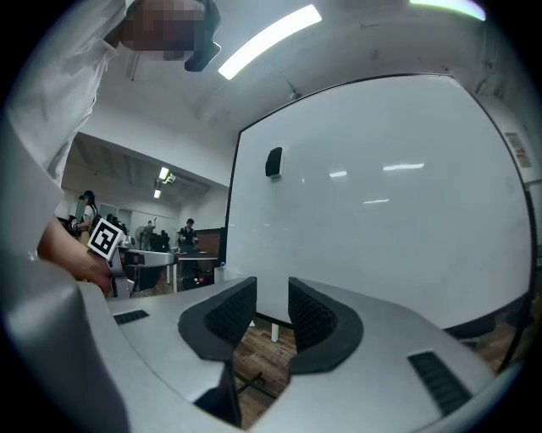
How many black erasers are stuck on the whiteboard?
There is one black eraser on the whiteboard.
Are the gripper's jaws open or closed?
The gripper's jaws are open.
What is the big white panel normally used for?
Writing and drawing with markers
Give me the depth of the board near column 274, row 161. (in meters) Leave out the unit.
0.426
